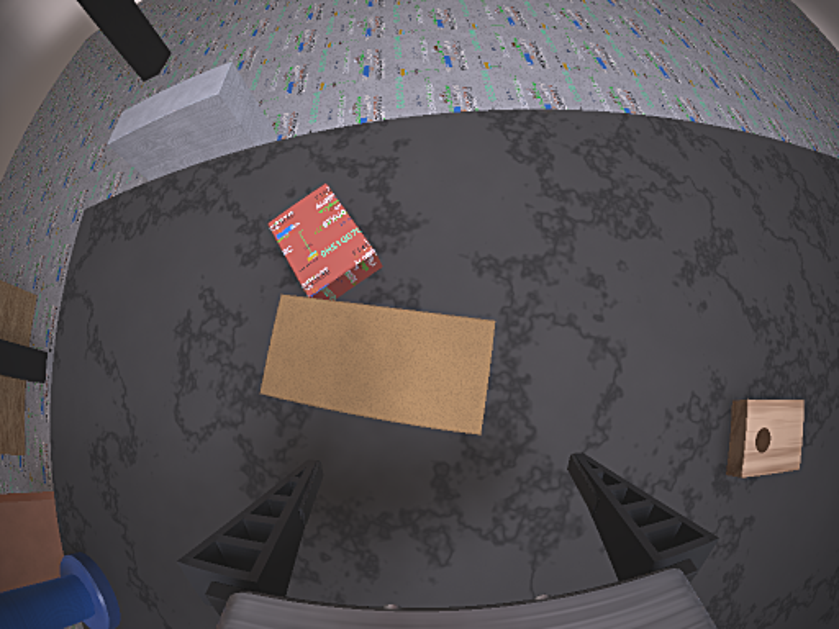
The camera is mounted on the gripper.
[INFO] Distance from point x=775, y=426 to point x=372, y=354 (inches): 11.3 in
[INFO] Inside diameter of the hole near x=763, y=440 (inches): 0.7 in
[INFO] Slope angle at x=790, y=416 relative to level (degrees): 0°
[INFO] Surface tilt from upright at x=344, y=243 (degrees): 90°
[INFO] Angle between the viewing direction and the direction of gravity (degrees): 16°
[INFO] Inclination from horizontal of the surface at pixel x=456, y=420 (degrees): 1°
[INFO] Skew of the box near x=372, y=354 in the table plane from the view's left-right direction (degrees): 9°
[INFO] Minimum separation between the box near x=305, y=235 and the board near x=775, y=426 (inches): 10.8 in
